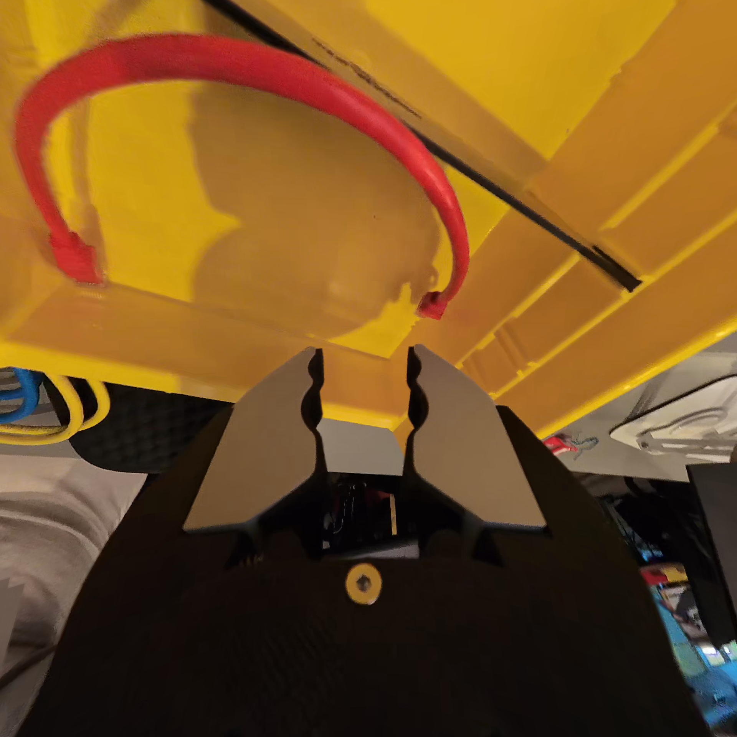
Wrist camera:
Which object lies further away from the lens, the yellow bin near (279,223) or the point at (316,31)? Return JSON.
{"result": "yellow bin near (279,223)"}

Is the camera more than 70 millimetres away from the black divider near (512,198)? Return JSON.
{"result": true}

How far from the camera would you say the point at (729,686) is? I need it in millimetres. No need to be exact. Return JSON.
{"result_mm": 3677}

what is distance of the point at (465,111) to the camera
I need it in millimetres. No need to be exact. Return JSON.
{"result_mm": 122}

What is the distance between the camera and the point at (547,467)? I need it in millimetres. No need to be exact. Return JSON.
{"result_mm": 74}

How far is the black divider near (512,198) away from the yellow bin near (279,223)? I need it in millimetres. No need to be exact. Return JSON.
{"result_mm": 101}

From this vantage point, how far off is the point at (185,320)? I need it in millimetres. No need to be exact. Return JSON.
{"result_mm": 168}

